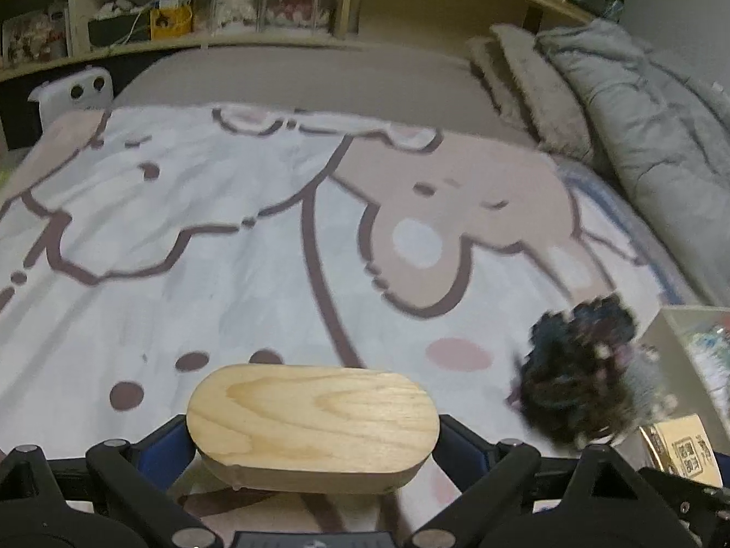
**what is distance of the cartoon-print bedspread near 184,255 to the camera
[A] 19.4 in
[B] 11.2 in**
[B] 11.2 in

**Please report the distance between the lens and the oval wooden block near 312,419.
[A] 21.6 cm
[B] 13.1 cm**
[B] 13.1 cm

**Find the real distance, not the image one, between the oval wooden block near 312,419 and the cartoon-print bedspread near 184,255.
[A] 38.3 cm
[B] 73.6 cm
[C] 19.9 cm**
[C] 19.9 cm

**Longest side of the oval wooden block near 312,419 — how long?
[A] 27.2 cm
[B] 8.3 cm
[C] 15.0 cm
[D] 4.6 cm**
[B] 8.3 cm

